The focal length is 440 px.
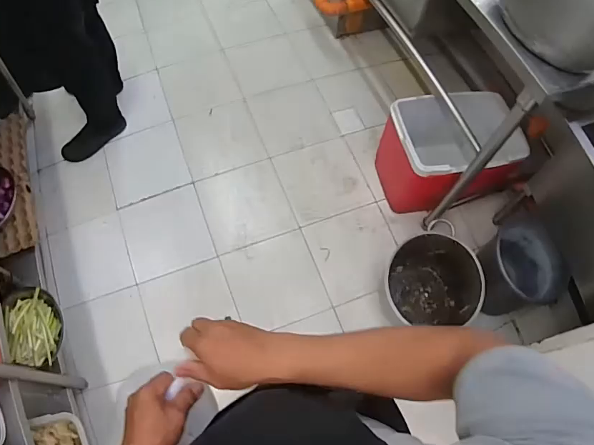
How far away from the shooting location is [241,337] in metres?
0.467

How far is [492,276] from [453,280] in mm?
165

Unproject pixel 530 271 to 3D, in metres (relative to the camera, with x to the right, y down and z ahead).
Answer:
(0.818, 0.165, 1.392)

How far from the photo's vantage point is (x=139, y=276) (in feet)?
4.713

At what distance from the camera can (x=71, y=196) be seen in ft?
5.020

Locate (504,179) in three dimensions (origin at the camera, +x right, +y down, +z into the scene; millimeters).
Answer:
(779, -163, 1527)

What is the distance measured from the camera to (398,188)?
141.3cm

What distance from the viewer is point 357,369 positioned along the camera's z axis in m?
0.419

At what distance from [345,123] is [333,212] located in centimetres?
37.4

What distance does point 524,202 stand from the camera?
1.346m

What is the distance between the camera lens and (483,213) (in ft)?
5.157

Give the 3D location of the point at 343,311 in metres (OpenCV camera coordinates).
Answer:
(0.153, 0.293, 1.434)

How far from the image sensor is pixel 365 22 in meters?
1.835

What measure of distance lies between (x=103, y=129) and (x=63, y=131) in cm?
23.4

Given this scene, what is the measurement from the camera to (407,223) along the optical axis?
1.555 meters

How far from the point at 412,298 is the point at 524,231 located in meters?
0.451

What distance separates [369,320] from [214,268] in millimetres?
546
